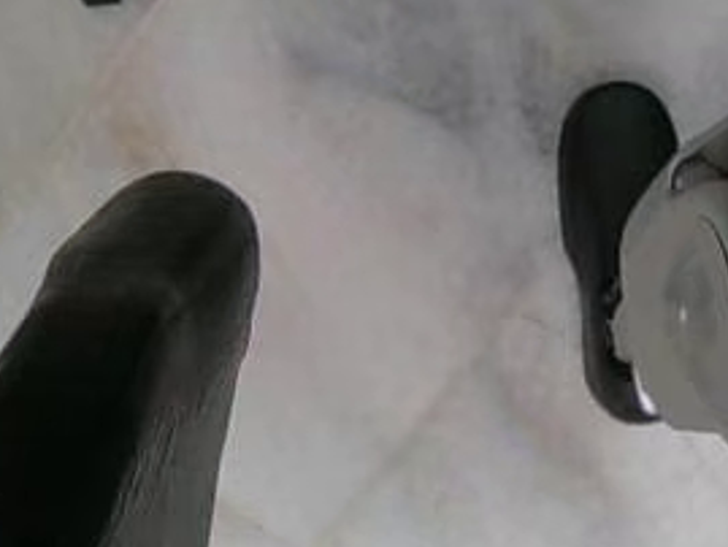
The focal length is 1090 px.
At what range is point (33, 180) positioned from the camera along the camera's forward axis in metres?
0.630

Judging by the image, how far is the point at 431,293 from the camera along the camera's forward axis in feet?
2.036

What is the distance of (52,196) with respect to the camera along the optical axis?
63.0 cm

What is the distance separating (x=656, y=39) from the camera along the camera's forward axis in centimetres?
58.5

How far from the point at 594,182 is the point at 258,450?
24.7cm

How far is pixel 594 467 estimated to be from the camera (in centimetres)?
62.9

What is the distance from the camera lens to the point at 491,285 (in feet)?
2.023

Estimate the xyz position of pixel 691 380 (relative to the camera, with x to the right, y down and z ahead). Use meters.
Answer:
(0.095, 0.031, 0.312)

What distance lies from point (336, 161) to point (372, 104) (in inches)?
1.48

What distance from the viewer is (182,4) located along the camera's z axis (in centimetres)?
60.3

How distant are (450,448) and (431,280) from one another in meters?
0.098

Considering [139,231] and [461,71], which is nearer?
[139,231]

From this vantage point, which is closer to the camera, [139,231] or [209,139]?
[139,231]

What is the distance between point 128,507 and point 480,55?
0.551 meters

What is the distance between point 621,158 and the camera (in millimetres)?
572

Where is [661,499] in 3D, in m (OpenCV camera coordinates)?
(0.171, 0.130, 0.628)

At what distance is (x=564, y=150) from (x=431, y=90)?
81mm

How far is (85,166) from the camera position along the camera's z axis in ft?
2.051

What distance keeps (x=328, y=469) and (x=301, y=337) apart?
79 millimetres

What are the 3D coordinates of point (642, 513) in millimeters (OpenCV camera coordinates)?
(161, 138, 631)
